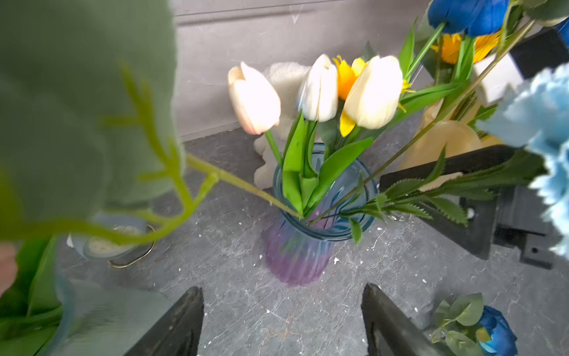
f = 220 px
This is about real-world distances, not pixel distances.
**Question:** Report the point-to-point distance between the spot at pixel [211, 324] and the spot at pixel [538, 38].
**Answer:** ~44.0 centimeters

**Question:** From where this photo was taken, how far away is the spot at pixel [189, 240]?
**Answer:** ~38.4 centimeters

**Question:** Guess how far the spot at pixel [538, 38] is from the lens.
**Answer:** ~14.8 centimeters

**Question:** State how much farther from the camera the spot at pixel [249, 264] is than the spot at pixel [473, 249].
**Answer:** ~23.2 centimeters

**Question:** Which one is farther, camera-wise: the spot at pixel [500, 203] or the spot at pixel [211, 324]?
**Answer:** the spot at pixel [211, 324]

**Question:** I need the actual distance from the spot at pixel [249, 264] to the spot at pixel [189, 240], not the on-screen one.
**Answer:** ~11.3 centimeters

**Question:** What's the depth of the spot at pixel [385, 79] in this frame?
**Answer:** ~14.5 centimeters

